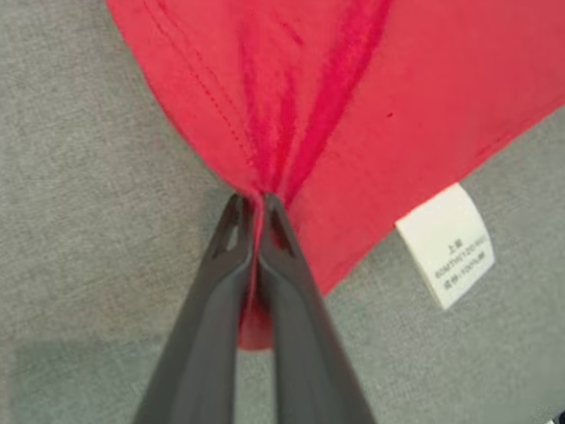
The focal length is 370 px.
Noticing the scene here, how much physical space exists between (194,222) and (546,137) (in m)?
0.179

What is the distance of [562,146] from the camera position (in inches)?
7.64

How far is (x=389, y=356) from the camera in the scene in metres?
0.174

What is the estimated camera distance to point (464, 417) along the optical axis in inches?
7.55

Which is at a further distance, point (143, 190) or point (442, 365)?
point (442, 365)

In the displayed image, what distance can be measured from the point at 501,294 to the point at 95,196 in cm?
19.3

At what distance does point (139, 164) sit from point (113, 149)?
0.039 ft

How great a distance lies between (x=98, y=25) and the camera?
0.451 ft

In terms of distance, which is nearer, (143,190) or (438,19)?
(143,190)

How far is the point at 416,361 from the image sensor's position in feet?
0.587

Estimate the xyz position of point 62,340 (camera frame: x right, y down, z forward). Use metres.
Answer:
(-0.085, 0.050, 0.136)

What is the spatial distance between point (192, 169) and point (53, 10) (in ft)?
0.288

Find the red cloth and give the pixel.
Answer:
(363, 61)

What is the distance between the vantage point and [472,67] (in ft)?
0.522

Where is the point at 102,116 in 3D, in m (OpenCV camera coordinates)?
(-0.073, -0.039, 0.138)

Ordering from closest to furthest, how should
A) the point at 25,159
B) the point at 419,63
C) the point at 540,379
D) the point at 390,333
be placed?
the point at 25,159 < the point at 419,63 < the point at 390,333 < the point at 540,379

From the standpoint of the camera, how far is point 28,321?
0.434 ft

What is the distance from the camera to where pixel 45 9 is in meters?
0.133
